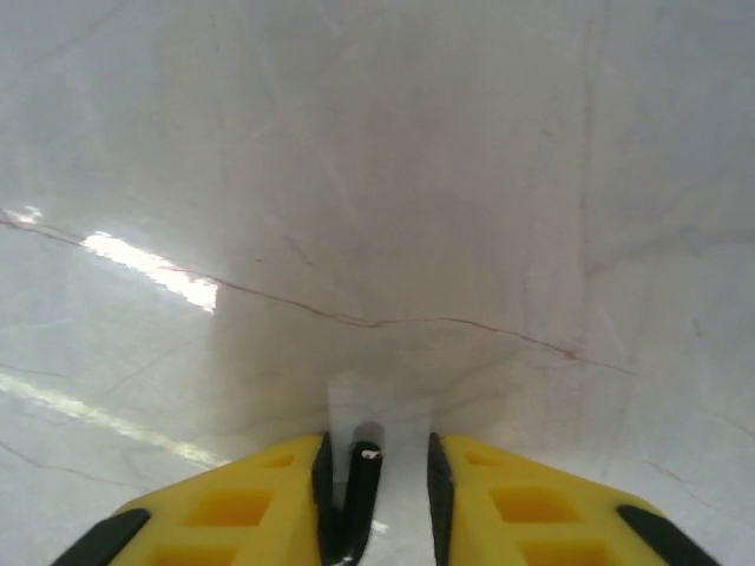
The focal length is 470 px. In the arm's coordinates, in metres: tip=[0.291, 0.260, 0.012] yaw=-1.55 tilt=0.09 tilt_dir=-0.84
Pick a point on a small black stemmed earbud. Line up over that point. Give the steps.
Small black stemmed earbud: at (360, 481)
Where the gripper would land: (379, 459)
Gap right in the picture ≈ -0.004 m
Gap up in the picture ≈ -0.004 m
Picture right, in the arm's axes = (cos(yaw), sin(yaw)) = (cos(-1.55), sin(-1.55)) = (0.021, -1.000)
Picture up, in the arm's axes = (-sin(yaw), cos(yaw)) = (1.000, 0.021)
Move = gap right · picture right + gap up · picture up = -0.004 · (0.021, -1.000) + (-0.004) · (1.000, 0.021) = (-0.004, 0.004) m
Goal = tip + move = (0.291, 0.260) + (-0.004, 0.004) = (0.287, 0.264) m
Length of the move = √((-0.004)² + 0.004²) = 0.006 m
Lined up to begin with (within 0.02 m)? 0.006 < 0.02, so yes
